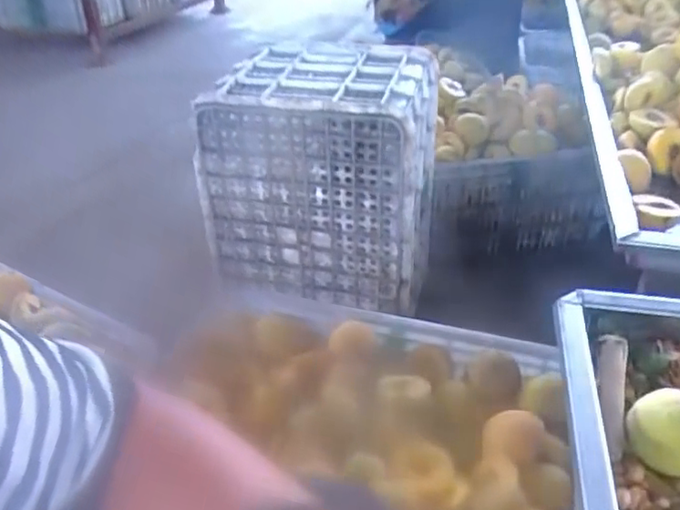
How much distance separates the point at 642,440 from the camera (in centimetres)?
46.8

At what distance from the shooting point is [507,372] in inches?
31.97

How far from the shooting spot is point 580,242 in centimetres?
151.9

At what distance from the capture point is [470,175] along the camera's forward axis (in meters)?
1.397

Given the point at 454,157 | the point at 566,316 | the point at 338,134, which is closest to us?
the point at 566,316

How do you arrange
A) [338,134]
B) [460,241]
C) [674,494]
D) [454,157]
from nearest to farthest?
[674,494] < [338,134] < [454,157] < [460,241]

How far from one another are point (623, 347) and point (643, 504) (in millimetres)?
137

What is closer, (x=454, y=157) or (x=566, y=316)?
(x=566, y=316)

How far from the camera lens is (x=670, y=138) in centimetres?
91.1

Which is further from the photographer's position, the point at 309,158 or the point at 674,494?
the point at 309,158

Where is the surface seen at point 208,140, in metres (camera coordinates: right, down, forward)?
(-0.218, -0.189, 0.992)

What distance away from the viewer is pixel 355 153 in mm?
925

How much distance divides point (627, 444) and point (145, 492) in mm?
374

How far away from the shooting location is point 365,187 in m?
0.963

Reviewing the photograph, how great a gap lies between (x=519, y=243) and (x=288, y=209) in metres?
0.773

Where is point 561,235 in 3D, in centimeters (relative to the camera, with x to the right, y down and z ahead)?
(56.0, -5.0, 152.2)

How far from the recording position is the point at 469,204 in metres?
1.438

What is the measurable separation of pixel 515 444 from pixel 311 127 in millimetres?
538

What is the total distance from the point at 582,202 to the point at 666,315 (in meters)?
0.936

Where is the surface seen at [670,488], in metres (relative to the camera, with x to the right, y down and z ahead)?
(0.252, 0.179, 0.459)

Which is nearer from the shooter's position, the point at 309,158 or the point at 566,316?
the point at 566,316

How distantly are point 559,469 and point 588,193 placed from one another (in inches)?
36.13

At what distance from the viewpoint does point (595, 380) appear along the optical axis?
506 millimetres
